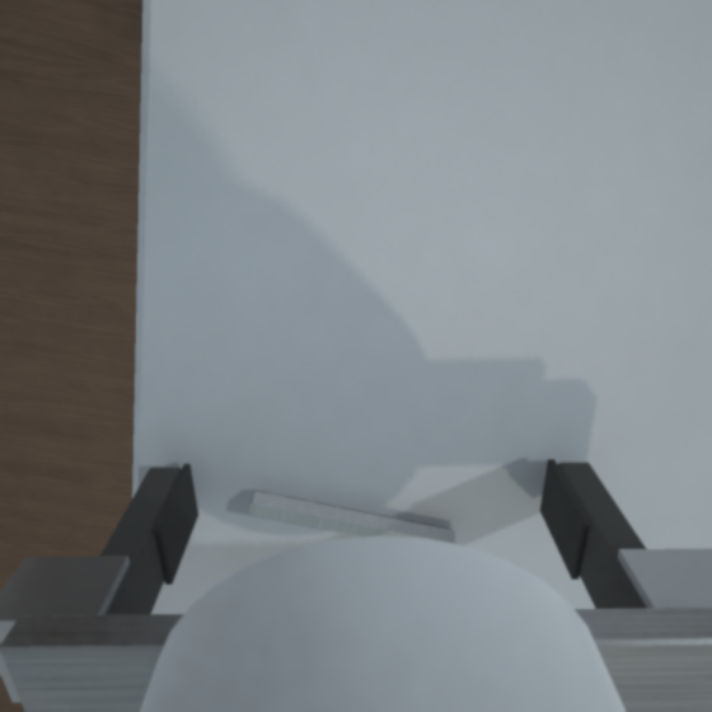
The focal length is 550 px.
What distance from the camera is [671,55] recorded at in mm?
95

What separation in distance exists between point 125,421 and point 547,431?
1.182 meters

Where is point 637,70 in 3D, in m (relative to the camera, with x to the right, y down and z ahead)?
(0.049, -0.050, 0.096)

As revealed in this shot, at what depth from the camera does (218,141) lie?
9.9 cm

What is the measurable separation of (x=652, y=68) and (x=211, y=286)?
3.54 inches

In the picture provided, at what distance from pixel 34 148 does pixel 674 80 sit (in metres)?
1.107

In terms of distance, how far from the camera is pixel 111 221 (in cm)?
100.8

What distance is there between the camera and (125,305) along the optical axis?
107.0cm

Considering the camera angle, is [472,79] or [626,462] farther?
[626,462]

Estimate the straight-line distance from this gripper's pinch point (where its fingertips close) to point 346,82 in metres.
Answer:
0.083

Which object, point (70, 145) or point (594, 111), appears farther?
point (70, 145)

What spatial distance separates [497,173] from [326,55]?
3.7 cm

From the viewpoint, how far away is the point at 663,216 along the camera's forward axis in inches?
4.15

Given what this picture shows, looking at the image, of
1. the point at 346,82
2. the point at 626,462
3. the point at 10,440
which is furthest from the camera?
the point at 10,440

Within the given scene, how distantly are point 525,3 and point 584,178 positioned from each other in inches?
1.24

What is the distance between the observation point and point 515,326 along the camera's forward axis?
11.4 cm

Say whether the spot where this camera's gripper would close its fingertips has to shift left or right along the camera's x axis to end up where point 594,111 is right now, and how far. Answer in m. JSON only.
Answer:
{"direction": "right", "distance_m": 0.040}

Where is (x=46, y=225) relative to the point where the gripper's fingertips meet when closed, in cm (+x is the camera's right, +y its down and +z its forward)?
(-57.5, -27.1, 88.4)

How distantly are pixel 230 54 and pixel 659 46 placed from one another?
0.243ft

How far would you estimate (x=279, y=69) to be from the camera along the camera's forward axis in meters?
0.095

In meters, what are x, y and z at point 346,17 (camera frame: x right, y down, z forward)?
(-0.002, -0.057, 0.092)

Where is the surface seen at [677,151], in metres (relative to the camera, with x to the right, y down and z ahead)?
(0.059, -0.038, 0.101)

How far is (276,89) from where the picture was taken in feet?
0.315

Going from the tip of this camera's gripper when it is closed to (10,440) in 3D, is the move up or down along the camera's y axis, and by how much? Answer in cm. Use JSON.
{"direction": "down", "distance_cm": 15.3}

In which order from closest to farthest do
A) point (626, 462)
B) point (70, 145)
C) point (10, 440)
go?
point (626, 462) → point (70, 145) → point (10, 440)

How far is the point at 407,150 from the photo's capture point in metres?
0.100
